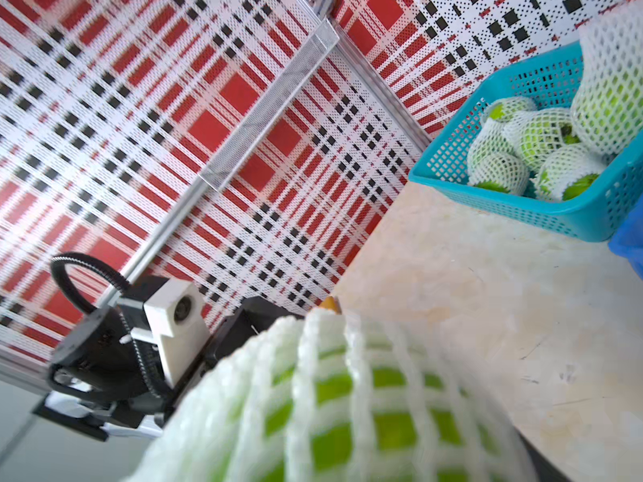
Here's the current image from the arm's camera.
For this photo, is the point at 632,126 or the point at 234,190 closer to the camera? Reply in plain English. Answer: The closer one is the point at 632,126.
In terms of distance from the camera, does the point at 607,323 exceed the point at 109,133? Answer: nope
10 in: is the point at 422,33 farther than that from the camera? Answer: yep
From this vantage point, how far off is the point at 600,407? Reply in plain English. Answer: 9 in, roughly.
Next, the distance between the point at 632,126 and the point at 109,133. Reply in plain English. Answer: Around 34 in, point to point.
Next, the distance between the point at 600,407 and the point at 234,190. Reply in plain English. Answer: Estimated: 28 in.
